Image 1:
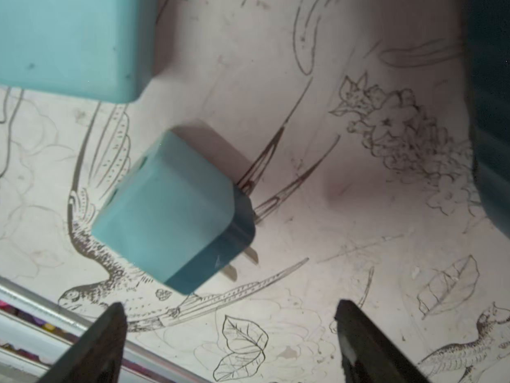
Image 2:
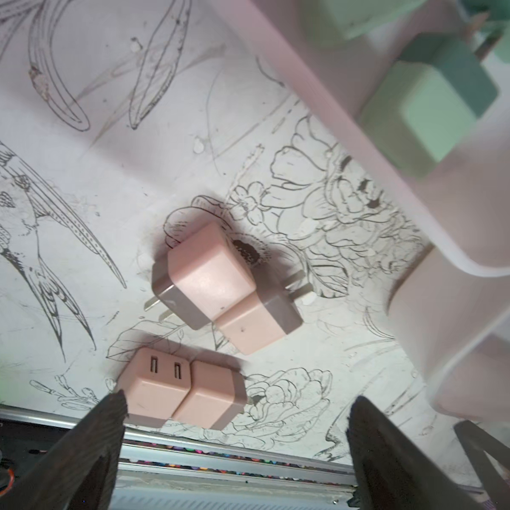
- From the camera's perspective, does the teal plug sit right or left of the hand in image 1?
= left
